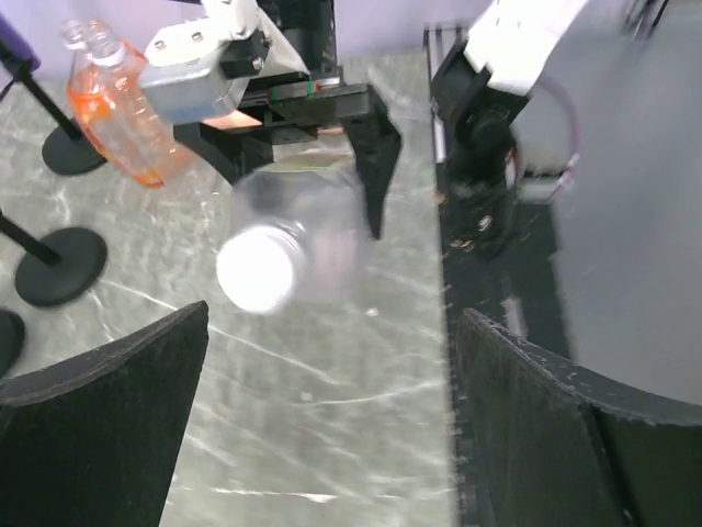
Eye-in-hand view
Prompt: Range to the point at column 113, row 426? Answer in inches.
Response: approximately 3.5 inches

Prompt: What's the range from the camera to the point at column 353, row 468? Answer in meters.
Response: approximately 0.378 meters

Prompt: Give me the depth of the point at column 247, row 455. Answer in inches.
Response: approximately 15.5 inches

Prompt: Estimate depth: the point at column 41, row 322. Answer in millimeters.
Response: approximately 490 millimeters

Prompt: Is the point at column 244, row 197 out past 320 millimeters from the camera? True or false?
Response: false

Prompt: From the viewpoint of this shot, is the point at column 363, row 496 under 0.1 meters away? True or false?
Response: false

